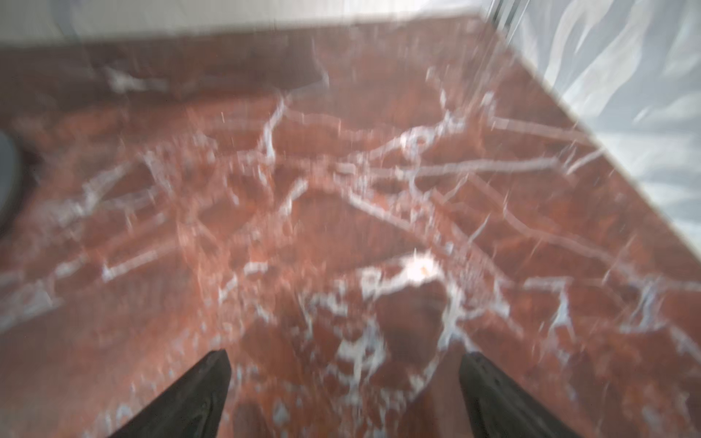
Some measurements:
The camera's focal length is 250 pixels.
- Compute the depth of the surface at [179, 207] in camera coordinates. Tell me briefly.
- Roughly 18.0 centimeters from the viewpoint.
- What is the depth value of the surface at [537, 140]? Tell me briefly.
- Roughly 20.8 centimeters from the viewpoint.
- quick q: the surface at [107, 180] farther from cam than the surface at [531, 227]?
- Yes
